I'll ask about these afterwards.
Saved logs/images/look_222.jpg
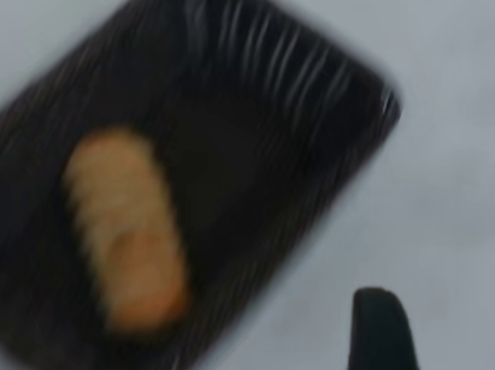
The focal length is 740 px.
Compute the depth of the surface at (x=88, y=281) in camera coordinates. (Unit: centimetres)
About 52.5 centimeters from the camera.

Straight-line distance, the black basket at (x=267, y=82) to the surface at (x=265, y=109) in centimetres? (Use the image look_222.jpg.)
It comes to 2.7 centimeters.

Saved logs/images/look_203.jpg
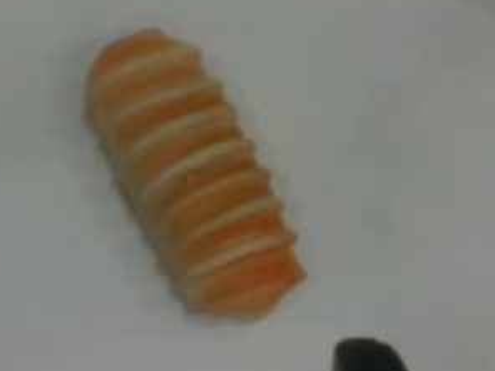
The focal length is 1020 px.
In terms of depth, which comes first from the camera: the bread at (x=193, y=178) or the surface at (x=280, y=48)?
The nearer one is the bread at (x=193, y=178).

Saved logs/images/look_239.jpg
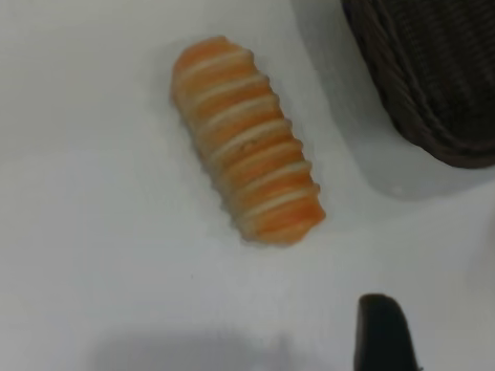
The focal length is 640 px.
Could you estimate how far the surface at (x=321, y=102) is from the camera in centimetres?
The camera is 46.5 centimeters from the surface at (x=321, y=102).

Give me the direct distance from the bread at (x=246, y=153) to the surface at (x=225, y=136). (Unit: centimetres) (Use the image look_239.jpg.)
They're about 1.8 centimeters apart.

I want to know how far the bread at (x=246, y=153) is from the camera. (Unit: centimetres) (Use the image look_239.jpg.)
Looks like 40.9 centimeters.

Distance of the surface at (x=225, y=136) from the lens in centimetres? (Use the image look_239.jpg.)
About 41.2 centimeters.

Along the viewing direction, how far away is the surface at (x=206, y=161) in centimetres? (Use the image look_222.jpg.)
Approximately 56.5 centimeters.

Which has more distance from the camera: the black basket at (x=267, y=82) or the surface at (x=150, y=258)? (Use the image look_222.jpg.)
The black basket at (x=267, y=82) sits farther back.

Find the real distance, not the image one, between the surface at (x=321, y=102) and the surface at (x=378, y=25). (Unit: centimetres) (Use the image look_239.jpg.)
Around 9.1 centimeters, point to point.

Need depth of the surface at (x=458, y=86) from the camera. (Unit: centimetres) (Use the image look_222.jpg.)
61.3 centimeters or so.

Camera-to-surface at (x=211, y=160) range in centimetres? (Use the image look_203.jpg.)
Close to 46.3 centimeters.

